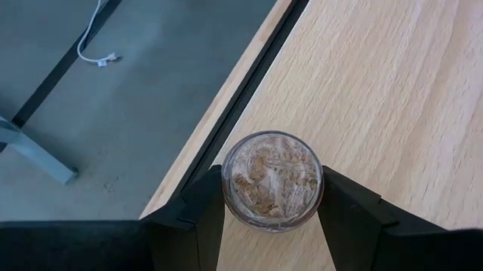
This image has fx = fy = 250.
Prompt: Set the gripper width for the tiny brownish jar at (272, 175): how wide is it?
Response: around 37 mm

